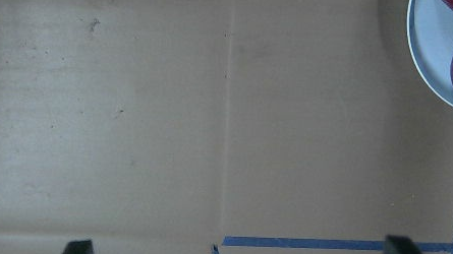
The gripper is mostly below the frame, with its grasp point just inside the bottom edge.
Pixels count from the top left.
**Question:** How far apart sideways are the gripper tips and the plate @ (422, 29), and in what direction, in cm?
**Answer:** Roughly 18.0 cm right for the plate @ (422, 29).

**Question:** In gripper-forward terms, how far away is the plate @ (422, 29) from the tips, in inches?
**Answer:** 10.2 in from the fingertips.

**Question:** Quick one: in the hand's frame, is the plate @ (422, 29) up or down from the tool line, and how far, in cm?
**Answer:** Shift 7.2 cm up.

